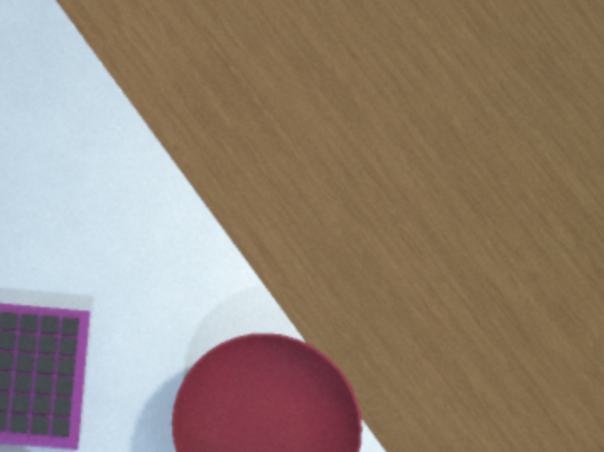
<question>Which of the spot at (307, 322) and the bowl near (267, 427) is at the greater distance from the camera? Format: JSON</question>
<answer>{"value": "spot at (307, 322)"}</answer>
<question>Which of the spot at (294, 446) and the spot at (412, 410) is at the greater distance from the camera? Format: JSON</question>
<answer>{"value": "spot at (412, 410)"}</answer>
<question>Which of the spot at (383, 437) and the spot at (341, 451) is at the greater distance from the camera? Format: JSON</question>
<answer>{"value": "spot at (383, 437)"}</answer>
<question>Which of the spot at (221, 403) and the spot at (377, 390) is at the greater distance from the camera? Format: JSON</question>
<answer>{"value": "spot at (377, 390)"}</answer>
